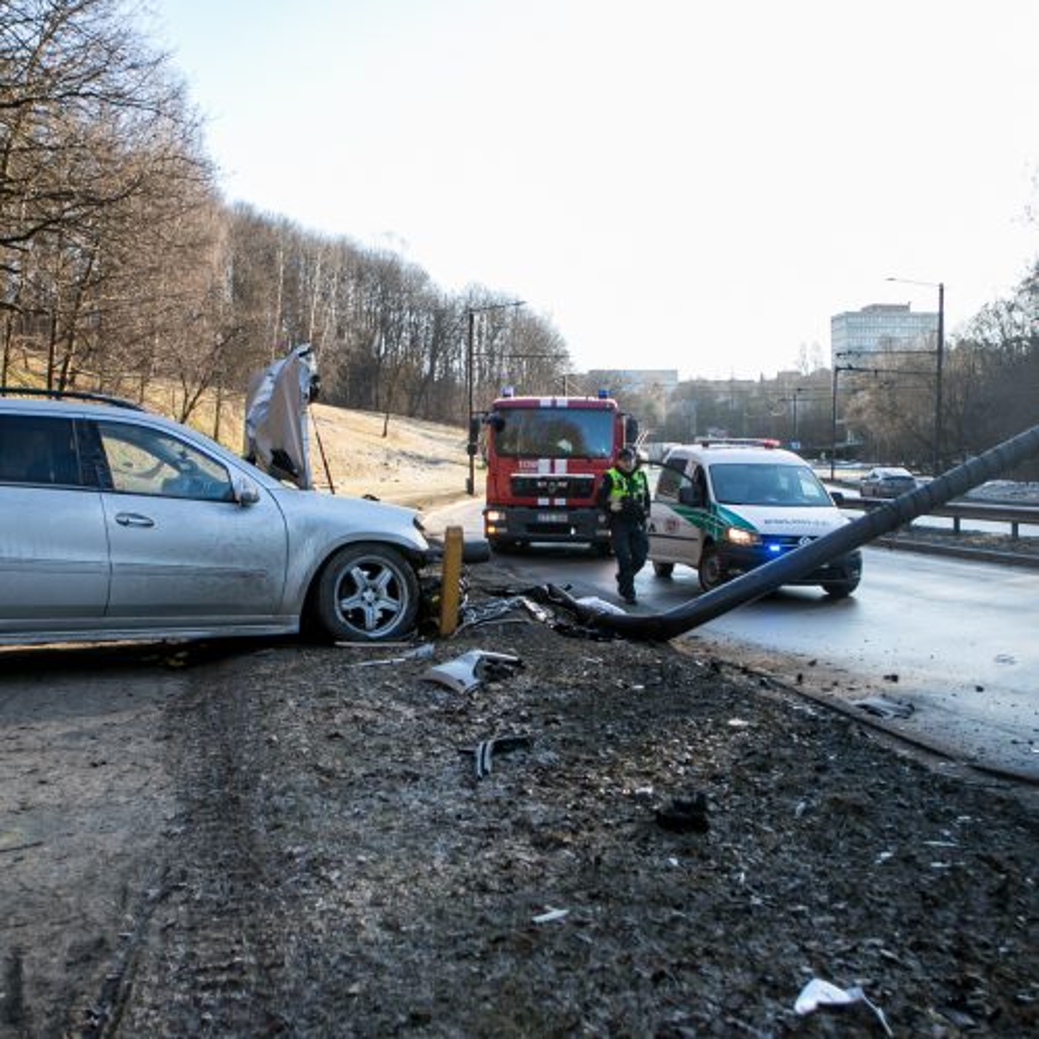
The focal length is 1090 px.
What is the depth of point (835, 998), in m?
2.859
